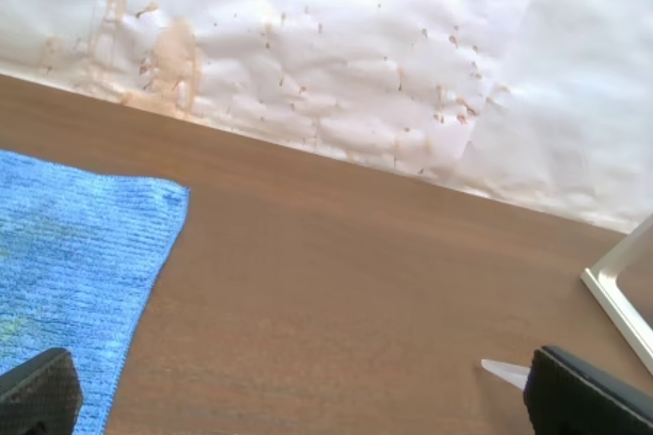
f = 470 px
Which way, and how far, should the hand shift sideways to be centered on the blue cloth seen at (2, 246), in millimeters?
Left 221 mm
If we only count the gripper's forward direction, how far is the blue cloth seen at (2, 246) from the fingertips, in millimeters?
About 202 mm
